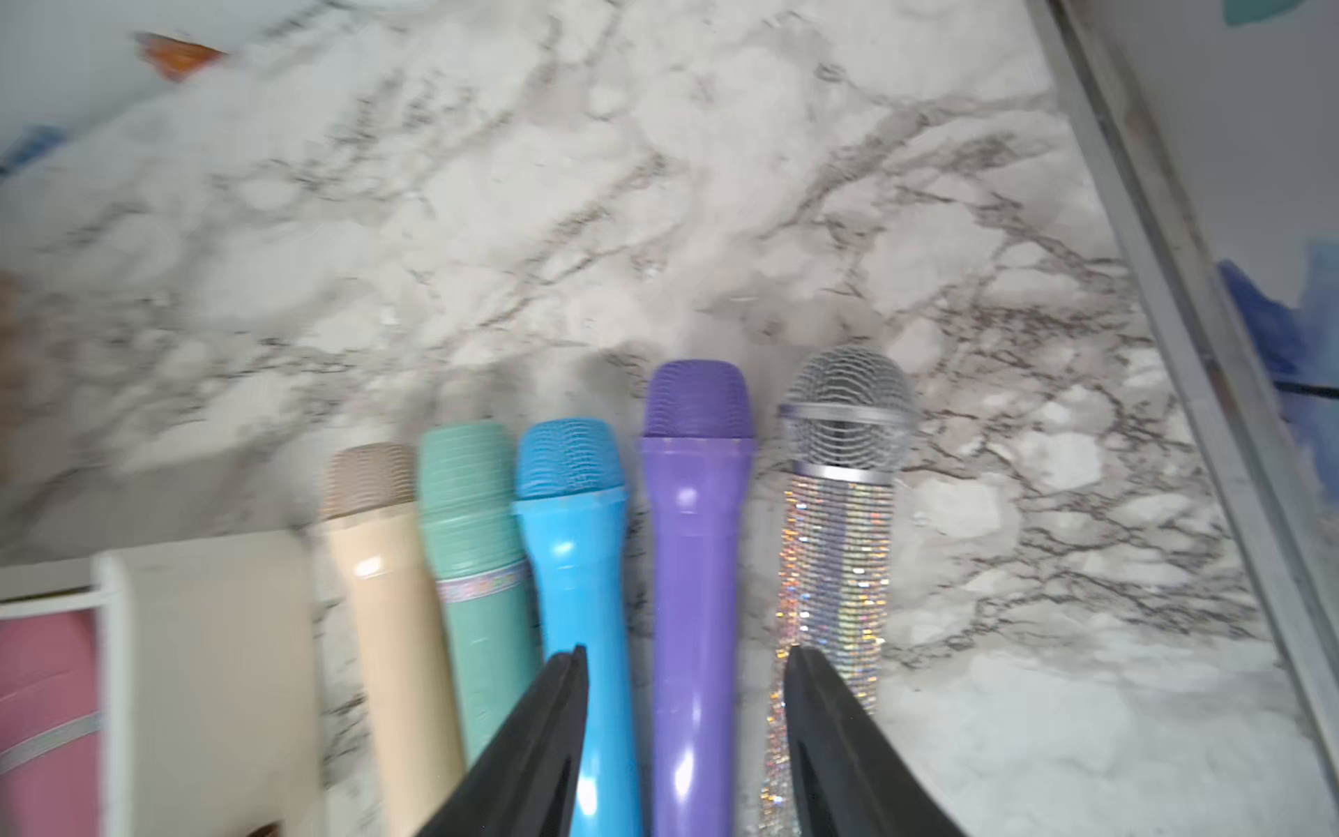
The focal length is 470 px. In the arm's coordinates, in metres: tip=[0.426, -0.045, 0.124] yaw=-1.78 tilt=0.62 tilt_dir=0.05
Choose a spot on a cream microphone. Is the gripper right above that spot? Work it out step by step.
Cream microphone: pixel (369, 513)
Going straight down, the gripper lands at: (717, 589)
Error right in the image ≈ -0.150 m
Error up in the image ≈ 0.024 m
Image right, in the arm's axes = (cos(yaw), sin(yaw)) = (cos(-1.78), sin(-1.78)) = (-0.208, -0.978)
Image up, in the arm's axes = (-sin(yaw), cos(yaw)) = (0.978, -0.208)
Move = error right × image right + error up × image up = -0.150 × (-0.208, -0.978) + 0.024 × (0.978, -0.208) = (0.055, 0.142) m
Goal = tip + move = (0.426, -0.045) + (0.055, 0.142) = (0.481, 0.097) m
Length of the move = √(0.055² + 0.142²) = 0.152 m
Lined up (within 0.02 m)? 0.152 ≥ 0.02, so no
